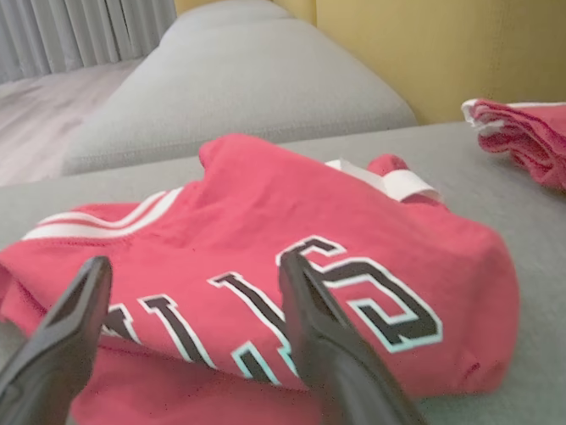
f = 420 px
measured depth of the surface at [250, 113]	0.635 m
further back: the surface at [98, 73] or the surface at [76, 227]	the surface at [98, 73]
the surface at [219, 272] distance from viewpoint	0.182 m
